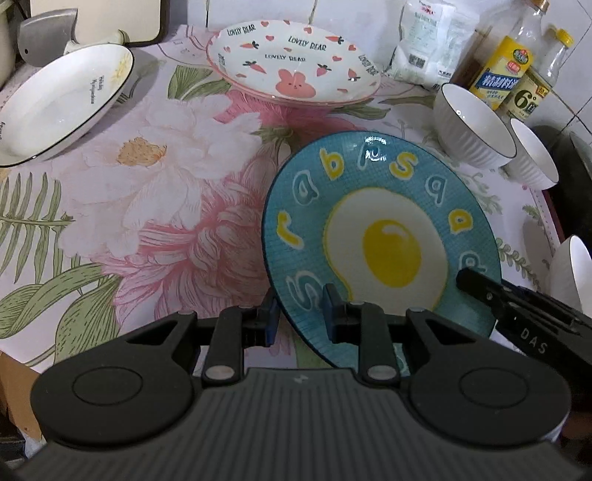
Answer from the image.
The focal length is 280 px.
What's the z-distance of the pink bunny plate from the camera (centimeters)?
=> 29.4 cm.
